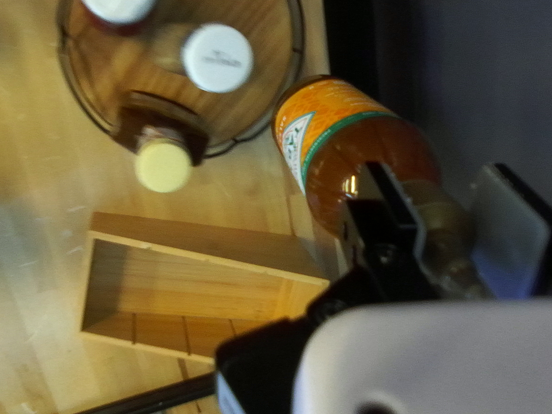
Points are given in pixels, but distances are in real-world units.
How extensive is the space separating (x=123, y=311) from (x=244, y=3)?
0.380 m

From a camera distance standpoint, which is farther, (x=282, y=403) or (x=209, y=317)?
(x=209, y=317)

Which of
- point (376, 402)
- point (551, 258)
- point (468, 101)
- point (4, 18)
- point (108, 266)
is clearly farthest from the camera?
point (468, 101)

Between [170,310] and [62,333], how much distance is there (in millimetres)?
133

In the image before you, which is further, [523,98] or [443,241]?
[523,98]

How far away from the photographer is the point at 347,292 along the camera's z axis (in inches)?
4.69

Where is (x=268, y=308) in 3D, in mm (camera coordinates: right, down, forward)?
(-11, 131, 641)

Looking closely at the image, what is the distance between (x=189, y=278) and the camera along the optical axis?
0.595m

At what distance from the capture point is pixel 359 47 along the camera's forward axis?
0.771 metres

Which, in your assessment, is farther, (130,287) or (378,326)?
(130,287)

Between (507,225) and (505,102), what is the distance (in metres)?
0.469

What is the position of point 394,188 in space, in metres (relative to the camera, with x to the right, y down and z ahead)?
(0.036, -0.006, 0.153)

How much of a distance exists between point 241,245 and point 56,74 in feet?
0.882

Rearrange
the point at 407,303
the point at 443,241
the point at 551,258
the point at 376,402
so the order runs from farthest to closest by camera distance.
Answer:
the point at 443,241 > the point at 551,258 > the point at 407,303 > the point at 376,402

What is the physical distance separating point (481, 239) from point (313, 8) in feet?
1.441

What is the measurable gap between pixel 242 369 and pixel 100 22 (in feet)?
1.122

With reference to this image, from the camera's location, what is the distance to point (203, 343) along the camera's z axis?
56.6 centimetres

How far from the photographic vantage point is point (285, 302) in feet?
2.069

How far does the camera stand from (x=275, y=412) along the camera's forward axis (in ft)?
0.304

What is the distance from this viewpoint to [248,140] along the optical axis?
0.555 metres

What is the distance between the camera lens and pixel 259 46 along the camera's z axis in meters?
0.505

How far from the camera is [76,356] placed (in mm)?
600

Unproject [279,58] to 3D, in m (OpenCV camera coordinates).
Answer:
(0.003, -0.159, 0.516)
